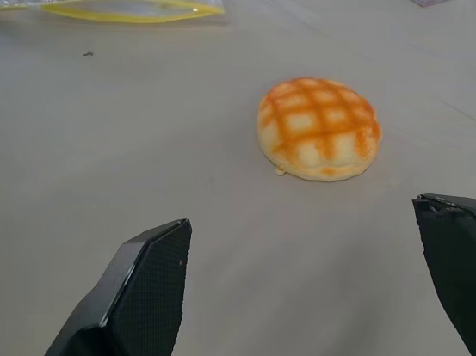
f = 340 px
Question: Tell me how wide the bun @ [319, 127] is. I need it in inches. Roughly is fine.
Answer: 3in

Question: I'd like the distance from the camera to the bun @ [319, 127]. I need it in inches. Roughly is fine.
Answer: 8in

